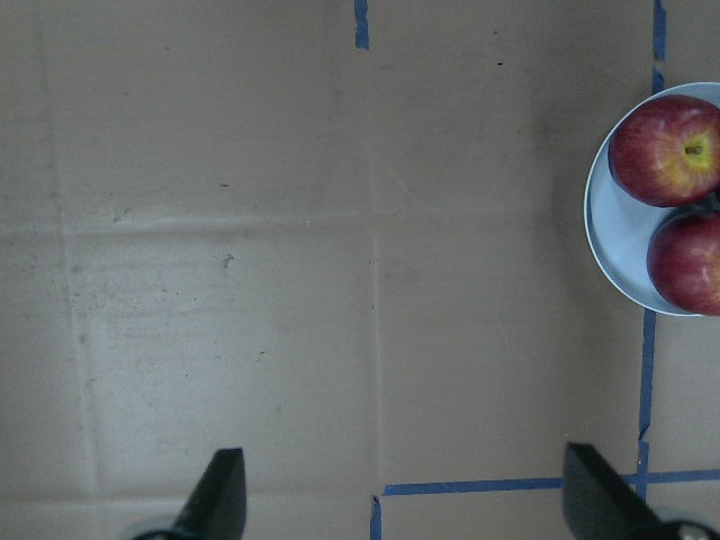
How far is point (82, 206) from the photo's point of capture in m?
0.422

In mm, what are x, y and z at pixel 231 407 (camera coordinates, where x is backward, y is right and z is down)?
(-449, -112, 118)

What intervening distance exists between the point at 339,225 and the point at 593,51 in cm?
24.4

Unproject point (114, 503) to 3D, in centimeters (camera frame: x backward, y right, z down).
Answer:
(-45.9, -21.8, 20.6)

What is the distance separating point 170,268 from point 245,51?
0.602 feet

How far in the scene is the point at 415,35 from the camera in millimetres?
409

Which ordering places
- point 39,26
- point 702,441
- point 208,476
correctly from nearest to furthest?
point 208,476, point 39,26, point 702,441

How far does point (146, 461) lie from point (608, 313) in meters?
0.416

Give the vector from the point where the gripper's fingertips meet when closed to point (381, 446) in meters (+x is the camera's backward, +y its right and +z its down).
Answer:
(-0.296, 0.005, 0.096)

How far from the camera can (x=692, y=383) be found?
1.488 feet

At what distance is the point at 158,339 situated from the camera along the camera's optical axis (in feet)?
1.440

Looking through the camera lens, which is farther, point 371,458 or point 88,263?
point 371,458

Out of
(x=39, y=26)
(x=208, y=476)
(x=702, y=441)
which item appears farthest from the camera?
(x=702, y=441)

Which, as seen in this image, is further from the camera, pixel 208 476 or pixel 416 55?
pixel 416 55

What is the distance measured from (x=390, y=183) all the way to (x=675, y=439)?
0.338 m

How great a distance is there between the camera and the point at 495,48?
412 mm

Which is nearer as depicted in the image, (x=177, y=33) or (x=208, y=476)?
(x=208, y=476)

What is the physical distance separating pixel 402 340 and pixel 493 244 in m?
0.110

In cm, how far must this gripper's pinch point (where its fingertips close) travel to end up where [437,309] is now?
28.6

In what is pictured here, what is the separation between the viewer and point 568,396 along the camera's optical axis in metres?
0.453

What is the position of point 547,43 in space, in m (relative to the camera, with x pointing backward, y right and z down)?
(-0.412, 0.146, -0.179)

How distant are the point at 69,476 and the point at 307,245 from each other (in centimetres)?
29.2

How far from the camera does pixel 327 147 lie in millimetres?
420

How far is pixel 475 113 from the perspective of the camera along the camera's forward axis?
16.47 inches

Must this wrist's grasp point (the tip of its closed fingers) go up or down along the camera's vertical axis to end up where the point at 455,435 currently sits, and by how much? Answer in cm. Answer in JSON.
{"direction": "down", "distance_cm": 8.7}

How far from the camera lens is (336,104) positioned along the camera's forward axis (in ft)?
1.363

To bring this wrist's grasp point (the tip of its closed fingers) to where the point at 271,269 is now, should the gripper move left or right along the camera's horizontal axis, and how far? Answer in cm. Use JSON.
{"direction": "left", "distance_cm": 8.7}
